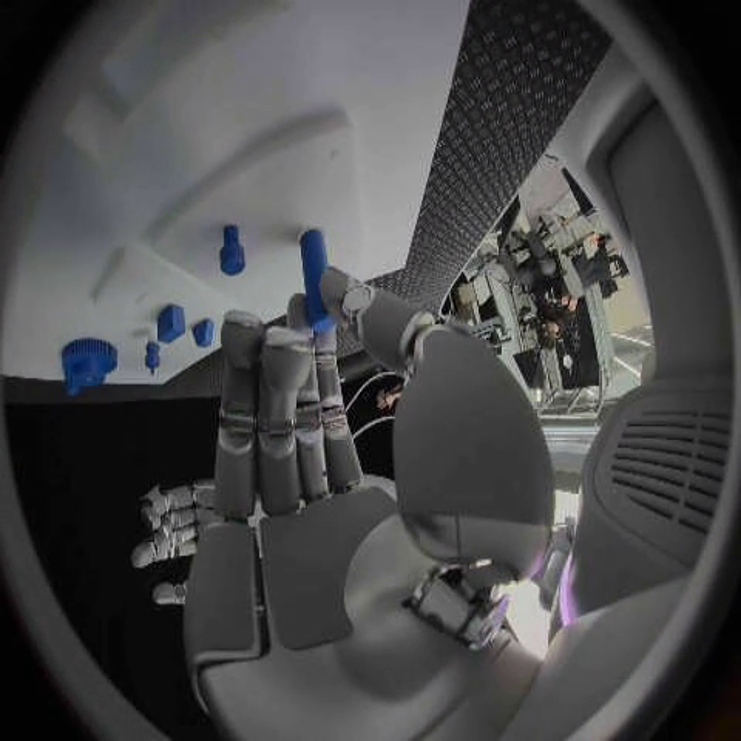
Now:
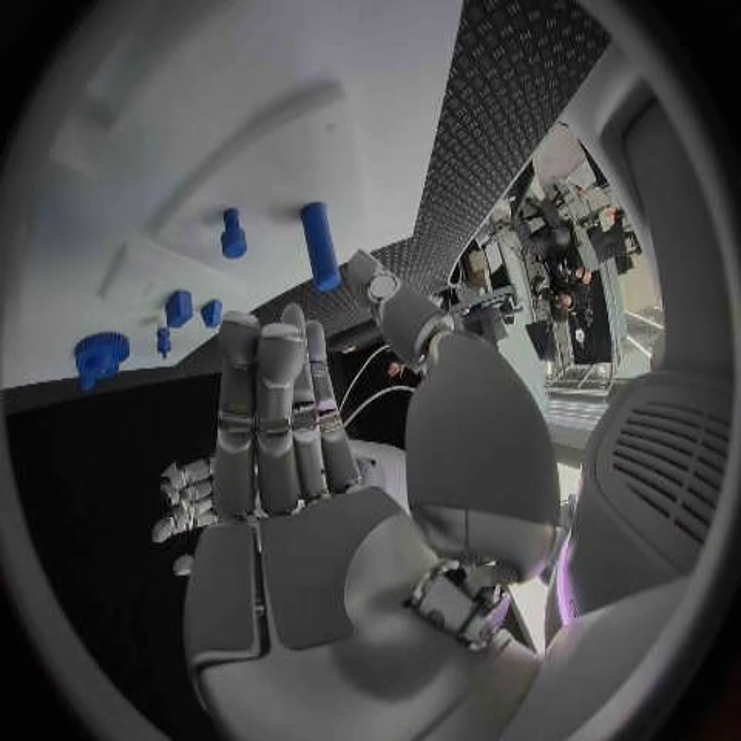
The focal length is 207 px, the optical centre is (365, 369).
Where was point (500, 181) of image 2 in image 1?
[491, 212]
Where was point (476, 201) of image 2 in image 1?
[468, 231]
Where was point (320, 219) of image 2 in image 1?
[318, 246]
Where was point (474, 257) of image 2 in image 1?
[463, 290]
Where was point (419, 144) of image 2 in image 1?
[415, 175]
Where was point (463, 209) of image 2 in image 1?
[456, 239]
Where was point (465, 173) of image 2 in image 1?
[458, 204]
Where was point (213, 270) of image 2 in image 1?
[208, 288]
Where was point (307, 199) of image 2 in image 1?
[307, 225]
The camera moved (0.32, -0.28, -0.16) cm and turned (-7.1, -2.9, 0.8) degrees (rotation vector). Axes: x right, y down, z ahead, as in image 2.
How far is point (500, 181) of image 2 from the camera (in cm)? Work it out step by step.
Match in image 1: (491, 212)
Lens distortion: too large to triangulate
Depth ≈ 14.1 cm
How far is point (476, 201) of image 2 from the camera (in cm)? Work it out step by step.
Match in image 1: (468, 231)
Lens distortion: too large to triangulate
Depth ≈ 17.2 cm
